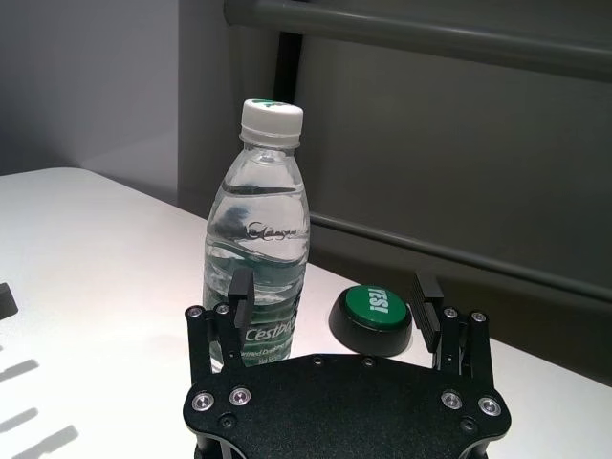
the depth at point (x=96, y=354)? No need to be exact. Tell me briefly.
The camera's distance to point (x=96, y=354) comes out to 313 millimeters.
Report the depth difference of point (x=557, y=300) with respect to point (x=10, y=354). No need to be exact. Use a full sentence.
The offset in depth of point (x=557, y=300) relative to point (x=10, y=354) is 527 millimeters.
Does the camera see point (x=592, y=247) from a shorter distance than point (x=184, y=37)? Reply YES or NO.
NO
So how far is point (x=10, y=354) from point (x=360, y=260)? No need to be exact. Tell me briefly.
As the crow flies, point (x=10, y=354) to point (x=360, y=260) is 769 millimeters.
